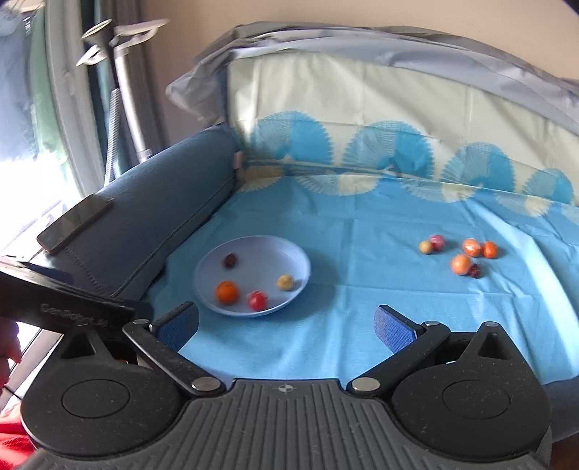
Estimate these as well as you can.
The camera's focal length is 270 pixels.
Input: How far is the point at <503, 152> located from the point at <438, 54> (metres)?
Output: I get 0.344 metres.
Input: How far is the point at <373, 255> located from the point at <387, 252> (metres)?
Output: I get 0.029 metres.
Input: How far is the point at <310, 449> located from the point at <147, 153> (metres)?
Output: I get 1.046 metres.
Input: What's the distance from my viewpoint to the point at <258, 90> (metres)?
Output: About 0.718 metres from the camera.
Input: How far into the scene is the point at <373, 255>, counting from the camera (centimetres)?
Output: Looks like 50.2 centimetres.
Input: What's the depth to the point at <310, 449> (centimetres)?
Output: About 3.9 centimetres.
